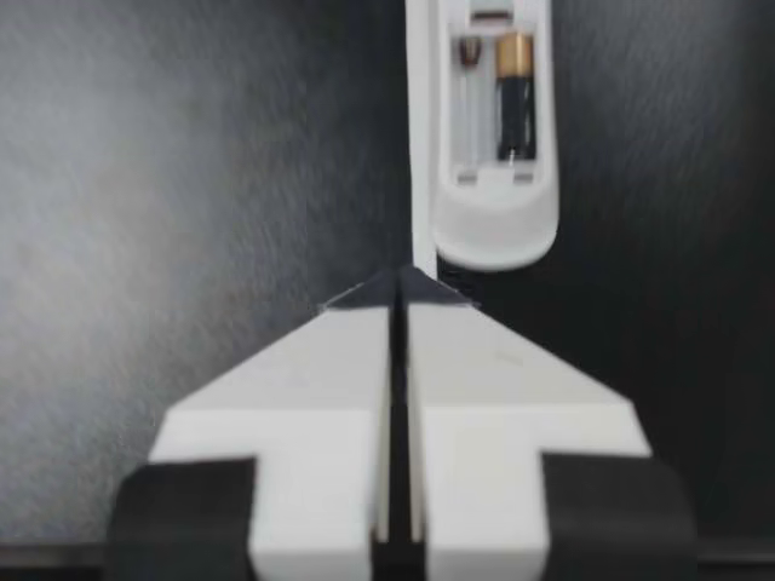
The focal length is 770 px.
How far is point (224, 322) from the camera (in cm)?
29.5
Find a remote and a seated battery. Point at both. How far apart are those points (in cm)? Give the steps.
Remote: at (491, 231), depth: about 27.8 cm
Seated battery: at (515, 98), depth: about 27.6 cm
Gap across the image: about 4.8 cm
Depth gap = 27.8 - 27.6 = 0.2 cm
Distance = sqrt(gap across the image^2 + depth gap^2) = sqrt(4.8^2 + 0.2^2) = 4.8 cm
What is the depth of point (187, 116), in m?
0.305
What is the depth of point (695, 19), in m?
0.299
